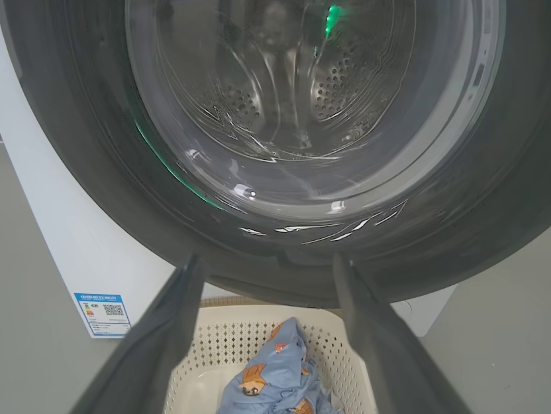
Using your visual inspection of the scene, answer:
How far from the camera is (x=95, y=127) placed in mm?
296

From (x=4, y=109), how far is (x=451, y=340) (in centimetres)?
72.7

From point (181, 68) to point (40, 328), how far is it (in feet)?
1.672

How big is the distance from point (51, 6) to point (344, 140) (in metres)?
0.295

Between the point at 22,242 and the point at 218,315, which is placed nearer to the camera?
the point at 218,315

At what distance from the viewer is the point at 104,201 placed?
0.335m

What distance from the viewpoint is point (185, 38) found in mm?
306

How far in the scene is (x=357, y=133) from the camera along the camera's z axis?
369 millimetres

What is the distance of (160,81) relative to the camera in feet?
1.029

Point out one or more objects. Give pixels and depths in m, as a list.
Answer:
- white washing machine (74, 223): 0.383 m
- blue label sticker (103, 313): 0.484 m

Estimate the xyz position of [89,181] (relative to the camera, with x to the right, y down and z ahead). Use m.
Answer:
(-0.184, -0.025, 0.321)

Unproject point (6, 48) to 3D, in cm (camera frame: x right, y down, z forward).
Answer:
(-21.6, -12.7, 25.3)

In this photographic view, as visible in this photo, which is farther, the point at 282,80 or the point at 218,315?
the point at 218,315

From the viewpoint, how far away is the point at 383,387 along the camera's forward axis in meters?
0.069

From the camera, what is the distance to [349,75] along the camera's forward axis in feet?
1.113

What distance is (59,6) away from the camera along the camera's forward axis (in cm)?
24.0

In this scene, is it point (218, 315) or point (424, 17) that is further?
point (218, 315)

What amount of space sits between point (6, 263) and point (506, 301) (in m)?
1.034
